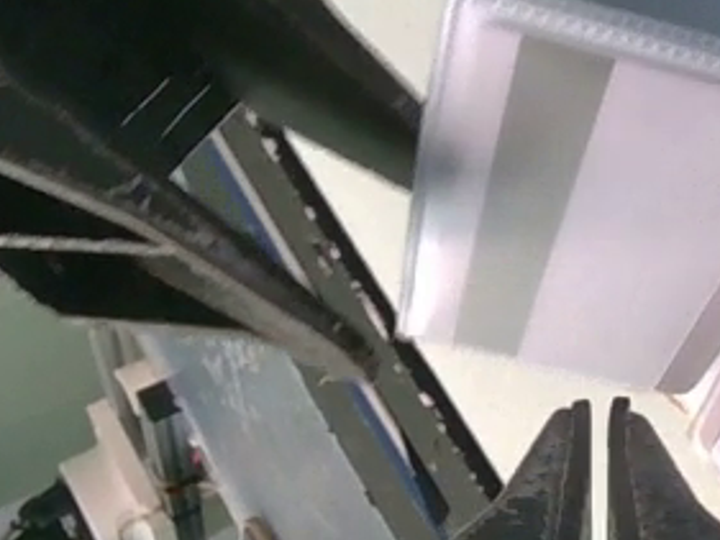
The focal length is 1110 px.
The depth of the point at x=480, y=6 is 14.4 cm.
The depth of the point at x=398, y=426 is 41.5 cm.
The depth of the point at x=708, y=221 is 16.3 cm.
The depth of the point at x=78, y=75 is 21.6 cm.
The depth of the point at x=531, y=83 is 15.1 cm.
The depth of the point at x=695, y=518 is 9.8 cm.
